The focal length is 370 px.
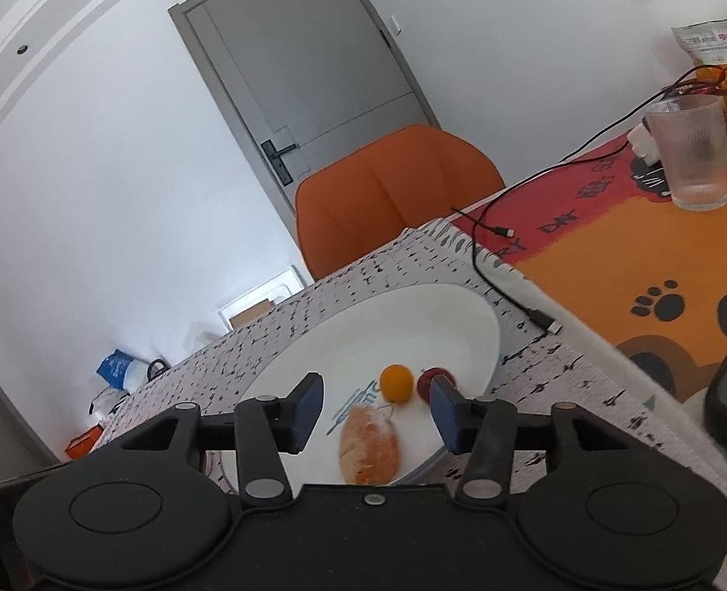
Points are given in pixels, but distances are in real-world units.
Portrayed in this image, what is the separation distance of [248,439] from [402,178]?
0.82 metres

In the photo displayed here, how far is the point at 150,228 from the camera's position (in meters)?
1.64

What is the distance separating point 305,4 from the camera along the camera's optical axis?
136.8 cm

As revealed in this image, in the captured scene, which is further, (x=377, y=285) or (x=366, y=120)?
(x=366, y=120)

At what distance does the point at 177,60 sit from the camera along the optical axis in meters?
1.38

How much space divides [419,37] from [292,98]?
645 millimetres

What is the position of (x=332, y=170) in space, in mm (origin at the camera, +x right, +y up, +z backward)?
(-73, 290, -828)

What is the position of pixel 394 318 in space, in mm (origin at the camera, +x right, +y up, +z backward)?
(25, -19, -299)

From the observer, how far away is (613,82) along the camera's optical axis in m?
0.54

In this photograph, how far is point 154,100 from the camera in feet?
4.69

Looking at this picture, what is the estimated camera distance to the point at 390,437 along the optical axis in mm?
191

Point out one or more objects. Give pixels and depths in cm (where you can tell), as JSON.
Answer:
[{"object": "paw-print mat", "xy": [612, 263], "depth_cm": 25.3}, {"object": "dark red fruit", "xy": [423, 386]}]

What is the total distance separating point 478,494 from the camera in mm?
55

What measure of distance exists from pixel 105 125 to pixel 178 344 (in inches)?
49.71

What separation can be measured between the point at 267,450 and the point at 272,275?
5.882 ft

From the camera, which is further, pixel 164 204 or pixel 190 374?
pixel 164 204

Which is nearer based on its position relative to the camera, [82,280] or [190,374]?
[190,374]

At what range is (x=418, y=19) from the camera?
1129mm
